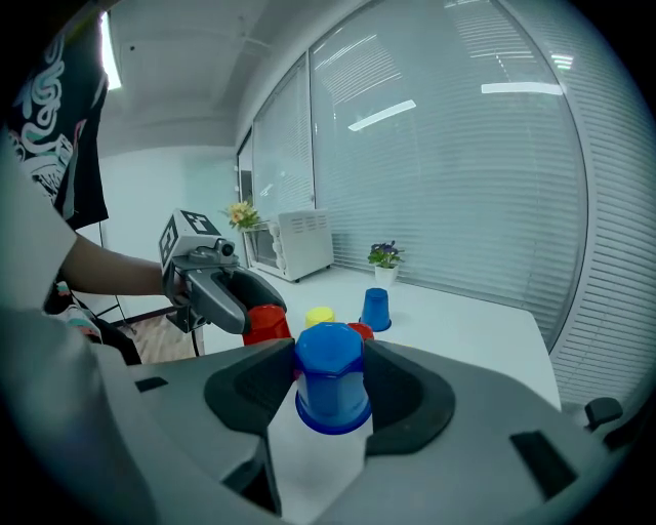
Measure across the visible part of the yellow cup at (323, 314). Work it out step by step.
Real size: about 4.7 cm
Endpoints: (305, 319), (333, 312)
Apparent size = sqrt((333 - 305)^2 + (319 - 312)^2) = 29 px
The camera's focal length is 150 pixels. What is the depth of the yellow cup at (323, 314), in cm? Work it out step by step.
Distance from the camera = focal length * real size / apparent size = 150 * 4.7 / 29 = 24.3 cm
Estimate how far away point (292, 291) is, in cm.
52.2
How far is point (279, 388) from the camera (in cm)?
7.5
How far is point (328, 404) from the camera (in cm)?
8.6
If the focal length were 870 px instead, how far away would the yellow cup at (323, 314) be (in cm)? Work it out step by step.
Distance from the camera = focal length * real size / apparent size = 870 * 4.7 / 29 = 141.0 cm
